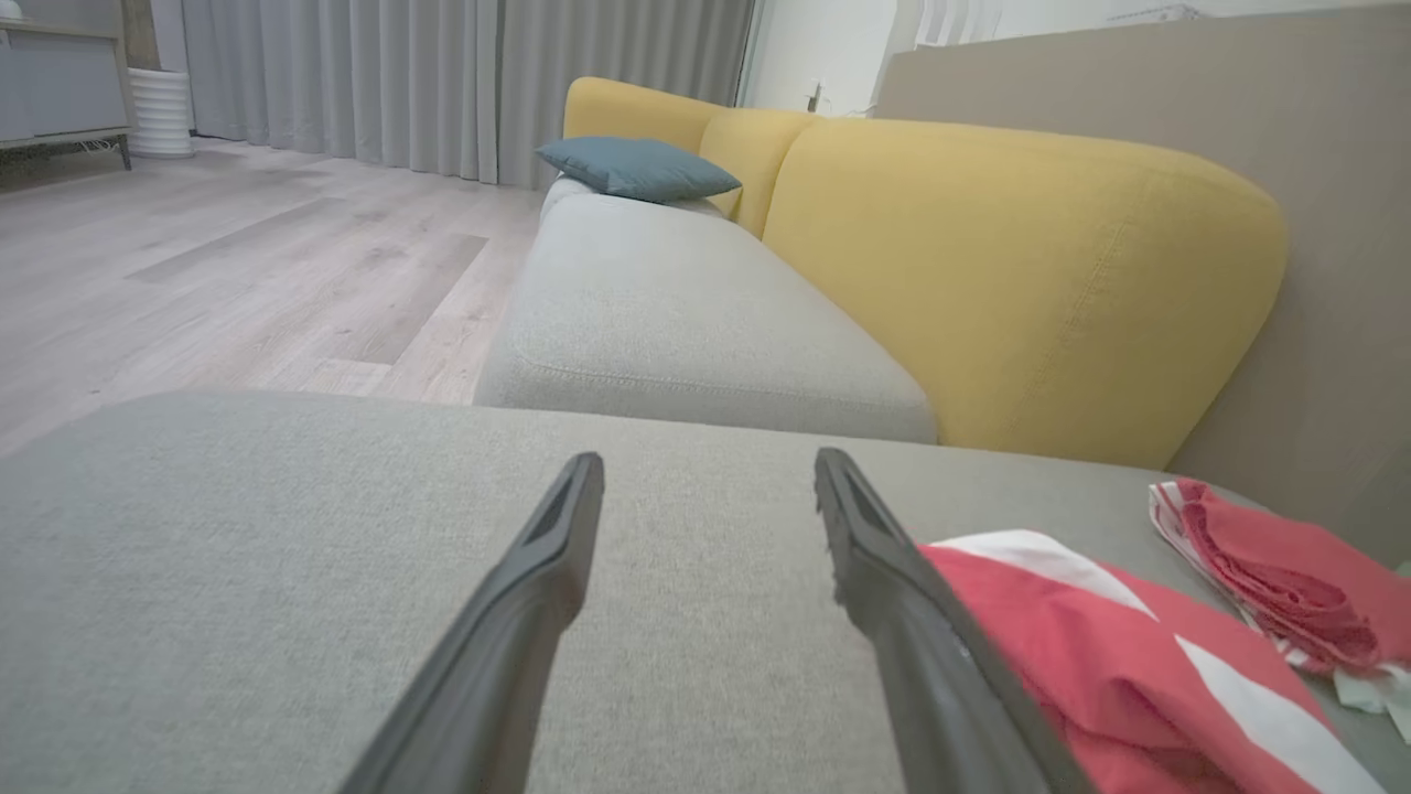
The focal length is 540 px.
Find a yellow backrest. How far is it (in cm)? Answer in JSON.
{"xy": [1051, 263], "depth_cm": 59.8}
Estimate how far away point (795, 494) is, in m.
0.359
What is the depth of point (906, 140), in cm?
95.8
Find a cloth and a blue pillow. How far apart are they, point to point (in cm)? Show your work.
Cloth: at (1173, 698), depth ≈ 16.8 cm
Blue pillow: at (644, 169), depth ≈ 154.2 cm
Offset in the image plane ≈ 88.1 cm
Depth offset = 154.2 - 16.8 = 137.4 cm
Total distance = √(offset in the image plane² + depth offset²) = √(88.1² + 137.4²) = 163.2 cm
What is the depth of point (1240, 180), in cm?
56.5
